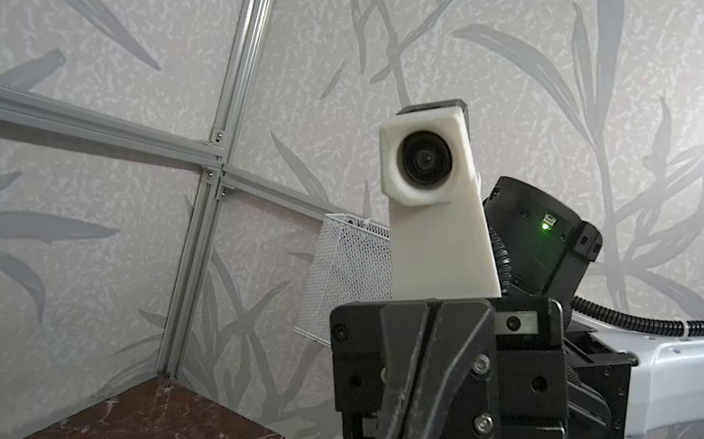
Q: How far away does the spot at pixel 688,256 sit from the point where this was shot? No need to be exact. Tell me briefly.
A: I'd estimate 22 inches.
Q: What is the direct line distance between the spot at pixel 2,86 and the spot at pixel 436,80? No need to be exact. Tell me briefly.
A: It's about 21 inches.
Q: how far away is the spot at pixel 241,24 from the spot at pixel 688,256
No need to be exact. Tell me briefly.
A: That's roughly 31 inches.
